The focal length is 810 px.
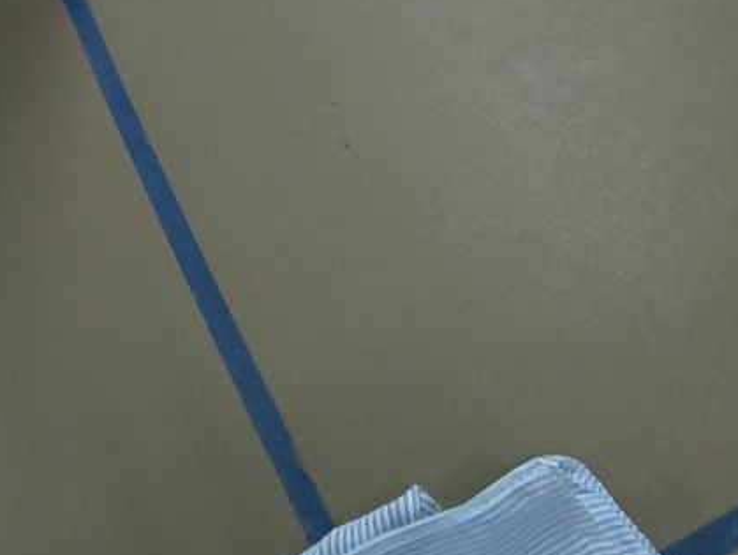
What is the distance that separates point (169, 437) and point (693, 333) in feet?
0.587

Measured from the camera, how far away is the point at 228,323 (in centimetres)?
29.8

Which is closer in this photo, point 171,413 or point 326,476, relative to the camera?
point 326,476

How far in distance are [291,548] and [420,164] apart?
14.4cm

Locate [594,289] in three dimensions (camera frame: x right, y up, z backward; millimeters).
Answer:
(74, -4, -267)

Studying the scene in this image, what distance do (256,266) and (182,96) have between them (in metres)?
0.093

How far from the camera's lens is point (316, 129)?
0.321 m

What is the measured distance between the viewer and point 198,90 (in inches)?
13.65

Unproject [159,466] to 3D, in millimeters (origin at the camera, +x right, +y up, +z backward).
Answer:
(-73, -66, -282)

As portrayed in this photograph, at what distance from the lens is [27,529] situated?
287 millimetres

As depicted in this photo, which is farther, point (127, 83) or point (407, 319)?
point (127, 83)

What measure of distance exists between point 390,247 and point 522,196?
1.97 inches

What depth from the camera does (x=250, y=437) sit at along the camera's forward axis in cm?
27.7

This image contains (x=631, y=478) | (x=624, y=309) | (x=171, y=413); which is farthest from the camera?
(x=171, y=413)

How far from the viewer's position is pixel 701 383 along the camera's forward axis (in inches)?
9.69

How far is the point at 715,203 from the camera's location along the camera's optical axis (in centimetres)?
26.9

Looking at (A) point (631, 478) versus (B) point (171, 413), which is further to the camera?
(B) point (171, 413)

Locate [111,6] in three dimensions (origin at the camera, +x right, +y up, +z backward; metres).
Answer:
(-0.117, 0.123, -0.382)

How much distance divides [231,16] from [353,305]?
15.2 cm

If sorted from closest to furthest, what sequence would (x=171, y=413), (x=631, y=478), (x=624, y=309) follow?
(x=631, y=478) < (x=624, y=309) < (x=171, y=413)

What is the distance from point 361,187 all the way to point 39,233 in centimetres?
13.7

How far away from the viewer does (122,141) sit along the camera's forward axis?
347 millimetres

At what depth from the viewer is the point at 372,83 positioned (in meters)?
0.324
